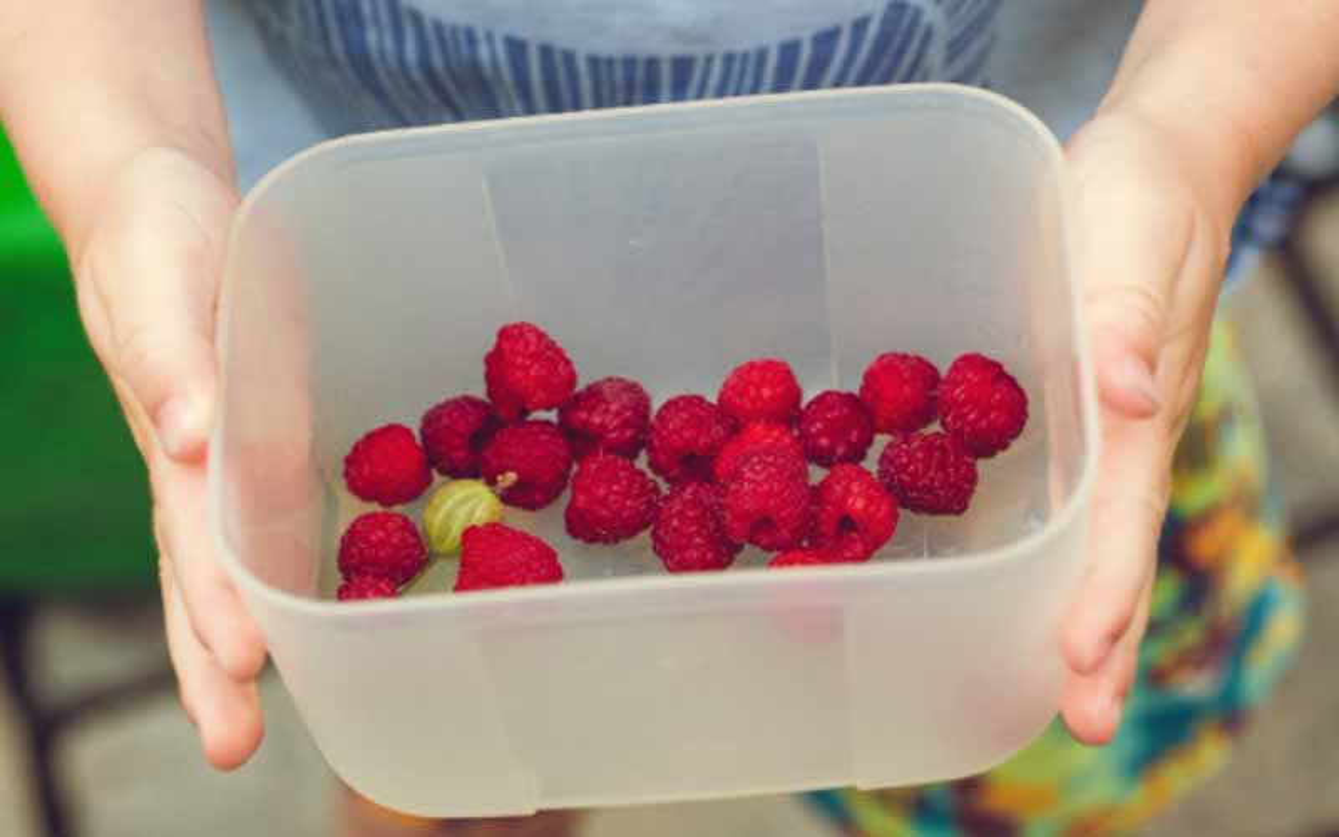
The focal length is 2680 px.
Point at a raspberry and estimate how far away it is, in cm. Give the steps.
Pixel: (504, 559)
Edges: (461, 556), (561, 564)
Size in pixels = sqrt((561 - 461)^2 + (564 - 556)^2) = 100 px
Real size ≈ 1.9 cm
Depth = focal length * real size / size in pixels = 2680 * 1.9 / 100 = 50.9 cm
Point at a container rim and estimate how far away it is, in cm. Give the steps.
Pixel: (695, 578)
Edges: (213, 437), (1083, 330)
Size in pixels = sqrt((1083 - 213)^2 + (437 - 330)^2) = 877 px
Real size ≈ 14.8 cm
Depth = focal length * real size / size in pixels = 2680 * 14.8 / 877 = 45.2 cm
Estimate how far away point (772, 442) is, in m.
0.55
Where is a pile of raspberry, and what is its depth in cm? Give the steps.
Pixel: (680, 464)
Edges: (348, 489), (1021, 429)
Size in pixels = sqrt((1021 - 348)^2 + (489 - 429)^2) = 676 px
Real size ≈ 13.8 cm
Depth = focal length * real size / size in pixels = 2680 * 13.8 / 676 = 54.7 cm
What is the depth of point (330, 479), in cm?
55.2
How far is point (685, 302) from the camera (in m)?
0.56
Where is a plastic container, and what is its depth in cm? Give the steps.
Pixel: (673, 320)
Edges: (211, 481), (1088, 400)
Size in pixels = sqrt((1088 - 211)^2 + (481 - 400)^2) = 881 px
Real size ≈ 17.1 cm
Depth = focal length * real size / size in pixels = 2680 * 17.1 / 881 = 52.0 cm
